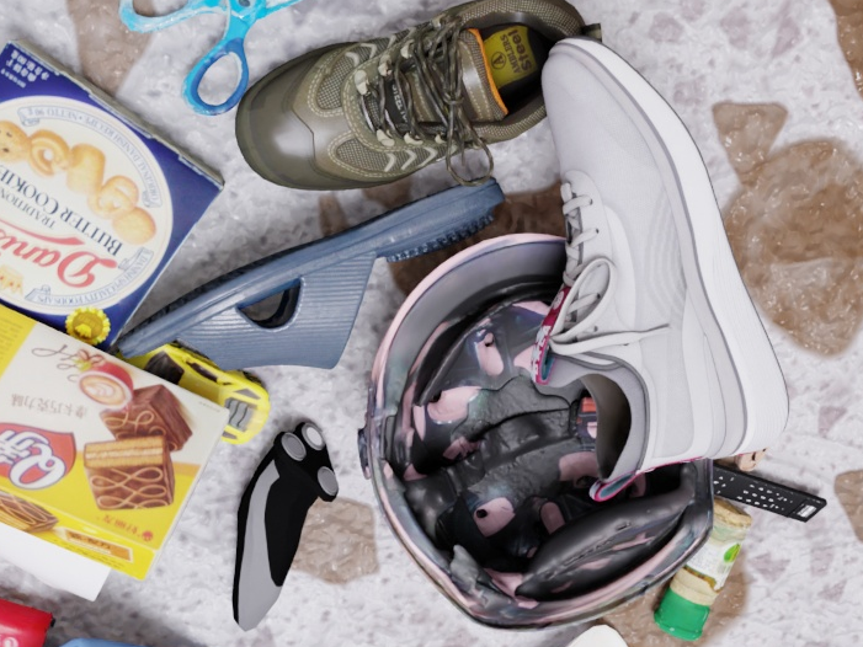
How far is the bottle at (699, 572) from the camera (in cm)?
89.4
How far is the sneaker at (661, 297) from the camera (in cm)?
64.8
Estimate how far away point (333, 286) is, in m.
0.69
